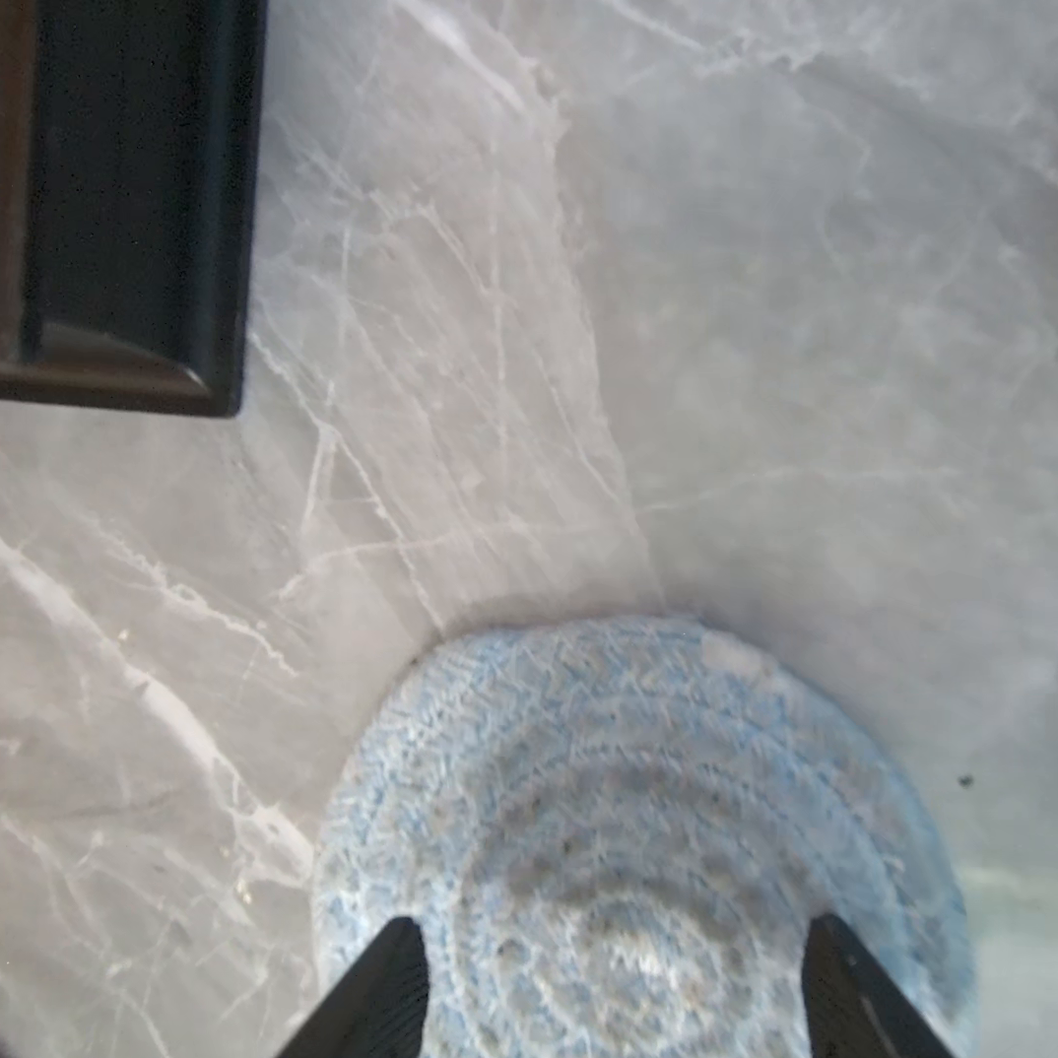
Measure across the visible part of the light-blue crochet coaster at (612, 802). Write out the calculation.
Physical span ≈ 10.5 cm
Edge pixels: (315, 899), (960, 899)
Span in pixels = 960 - 315 = 645 px
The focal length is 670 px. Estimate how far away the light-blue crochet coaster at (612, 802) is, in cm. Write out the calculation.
Depth = focal length · physical span / span in pixels = 670 · 10.5 / 645 = 10.9 cm
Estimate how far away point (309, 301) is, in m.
0.117
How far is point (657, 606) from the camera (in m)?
0.110
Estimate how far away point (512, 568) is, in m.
0.113
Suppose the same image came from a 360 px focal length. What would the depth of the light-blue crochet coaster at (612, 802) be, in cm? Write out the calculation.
Depth = focal length · physical span / span in pixels = 360 · 10.5 / 645 = 5.9 cm
